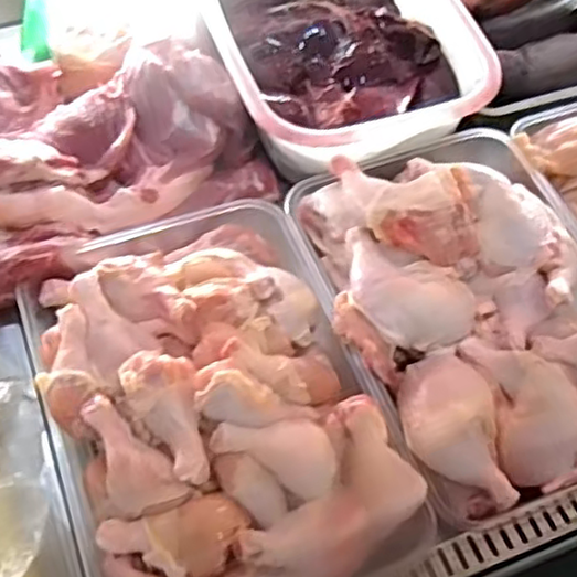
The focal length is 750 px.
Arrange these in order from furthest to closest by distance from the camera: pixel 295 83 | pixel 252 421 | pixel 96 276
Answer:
1. pixel 295 83
2. pixel 96 276
3. pixel 252 421

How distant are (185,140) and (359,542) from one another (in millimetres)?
499

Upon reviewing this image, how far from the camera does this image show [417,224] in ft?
2.525

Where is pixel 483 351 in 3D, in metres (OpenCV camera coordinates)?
(0.194, 0.063, 0.748)

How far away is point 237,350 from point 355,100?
37.8 centimetres

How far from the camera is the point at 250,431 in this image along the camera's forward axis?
650 mm

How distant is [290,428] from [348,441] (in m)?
0.055

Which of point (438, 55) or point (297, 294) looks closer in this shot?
point (297, 294)

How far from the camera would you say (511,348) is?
76.0 centimetres

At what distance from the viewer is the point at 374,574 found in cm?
64.5

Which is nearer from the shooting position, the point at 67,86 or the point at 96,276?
the point at 96,276

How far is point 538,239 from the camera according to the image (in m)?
0.793

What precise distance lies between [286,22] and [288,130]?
237mm

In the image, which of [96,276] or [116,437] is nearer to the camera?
[116,437]

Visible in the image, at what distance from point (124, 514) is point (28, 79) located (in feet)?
1.916

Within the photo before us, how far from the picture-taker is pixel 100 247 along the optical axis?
2.669 ft

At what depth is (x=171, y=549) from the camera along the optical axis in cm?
61.2

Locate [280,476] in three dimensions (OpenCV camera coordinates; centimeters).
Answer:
(-0.7, 16.3, 65.2)

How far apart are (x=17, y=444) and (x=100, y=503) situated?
0.503 feet

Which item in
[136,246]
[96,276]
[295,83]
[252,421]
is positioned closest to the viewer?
[252,421]

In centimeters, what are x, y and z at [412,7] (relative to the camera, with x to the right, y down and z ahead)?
(16.9, -38.5, 102.0)

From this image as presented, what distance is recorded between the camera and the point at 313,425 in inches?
26.47

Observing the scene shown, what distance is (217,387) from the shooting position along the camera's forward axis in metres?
0.649
